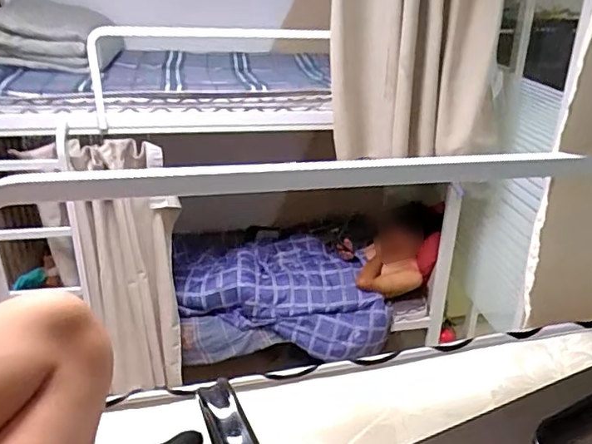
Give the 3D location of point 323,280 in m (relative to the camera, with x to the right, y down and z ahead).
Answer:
(0.132, 0.275, 2.549)

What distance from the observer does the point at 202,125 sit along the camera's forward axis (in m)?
2.044

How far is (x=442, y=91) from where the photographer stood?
7.228 ft

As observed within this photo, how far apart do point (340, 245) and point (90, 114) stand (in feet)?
4.180

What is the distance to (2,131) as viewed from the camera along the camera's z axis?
80.51 inches

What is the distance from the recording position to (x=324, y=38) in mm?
2108

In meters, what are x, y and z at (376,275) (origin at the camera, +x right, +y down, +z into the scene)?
(0.370, 0.247, 2.489)

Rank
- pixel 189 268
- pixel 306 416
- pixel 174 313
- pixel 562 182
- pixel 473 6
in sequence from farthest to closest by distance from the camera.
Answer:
1. pixel 189 268
2. pixel 174 313
3. pixel 473 6
4. pixel 562 182
5. pixel 306 416

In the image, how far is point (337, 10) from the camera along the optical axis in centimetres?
201.1

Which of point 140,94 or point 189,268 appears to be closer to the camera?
point 140,94

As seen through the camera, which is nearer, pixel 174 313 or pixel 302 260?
pixel 174 313

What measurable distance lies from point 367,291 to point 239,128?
966 mm

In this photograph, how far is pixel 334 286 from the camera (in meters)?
2.532

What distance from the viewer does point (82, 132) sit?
81.71 inches

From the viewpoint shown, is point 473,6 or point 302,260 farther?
point 302,260

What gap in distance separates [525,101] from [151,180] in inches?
74.08

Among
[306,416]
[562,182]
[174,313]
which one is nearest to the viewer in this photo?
[306,416]

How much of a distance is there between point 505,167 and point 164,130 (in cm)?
155.9

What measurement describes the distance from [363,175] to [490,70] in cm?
159.5

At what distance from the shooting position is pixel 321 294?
249.9 centimetres

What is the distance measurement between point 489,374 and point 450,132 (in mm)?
1826

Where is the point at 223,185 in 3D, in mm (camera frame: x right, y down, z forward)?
(-81, -41, 615)

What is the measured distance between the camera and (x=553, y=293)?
33.13 inches
